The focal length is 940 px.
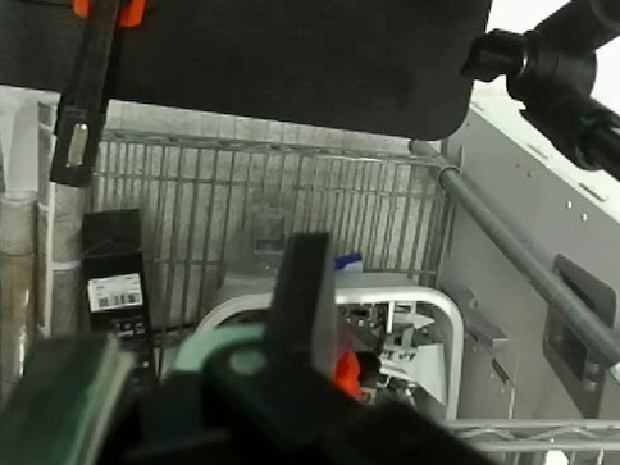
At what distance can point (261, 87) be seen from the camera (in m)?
0.431

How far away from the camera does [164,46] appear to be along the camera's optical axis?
416mm

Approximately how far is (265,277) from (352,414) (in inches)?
38.18

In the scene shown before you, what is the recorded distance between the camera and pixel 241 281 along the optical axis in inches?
42.14

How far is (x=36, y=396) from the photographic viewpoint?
0.375ft

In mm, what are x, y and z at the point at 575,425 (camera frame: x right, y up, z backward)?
(173, -126, -605)

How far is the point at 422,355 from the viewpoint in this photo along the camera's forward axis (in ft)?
3.521

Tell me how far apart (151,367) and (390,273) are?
32.9 centimetres

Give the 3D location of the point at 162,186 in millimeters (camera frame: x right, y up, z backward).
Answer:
(-169, 55, -1116)

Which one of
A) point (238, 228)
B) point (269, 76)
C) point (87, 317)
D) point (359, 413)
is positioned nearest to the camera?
point (359, 413)

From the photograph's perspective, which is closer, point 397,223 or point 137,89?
point 137,89

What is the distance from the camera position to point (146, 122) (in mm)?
1114

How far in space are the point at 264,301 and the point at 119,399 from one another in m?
0.912

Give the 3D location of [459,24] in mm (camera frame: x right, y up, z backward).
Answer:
(70, 98, -434)

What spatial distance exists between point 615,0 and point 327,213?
0.850m

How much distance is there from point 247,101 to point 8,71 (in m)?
0.101

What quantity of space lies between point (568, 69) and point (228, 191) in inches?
31.26

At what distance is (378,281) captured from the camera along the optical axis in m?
1.078

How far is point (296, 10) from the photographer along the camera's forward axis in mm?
419

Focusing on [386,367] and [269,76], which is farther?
[386,367]

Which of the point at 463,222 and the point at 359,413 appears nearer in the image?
the point at 359,413

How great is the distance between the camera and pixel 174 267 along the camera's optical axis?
3.799 ft

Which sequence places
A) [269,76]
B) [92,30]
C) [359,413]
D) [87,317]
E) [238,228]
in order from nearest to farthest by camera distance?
[359,413] < [92,30] < [269,76] < [87,317] < [238,228]
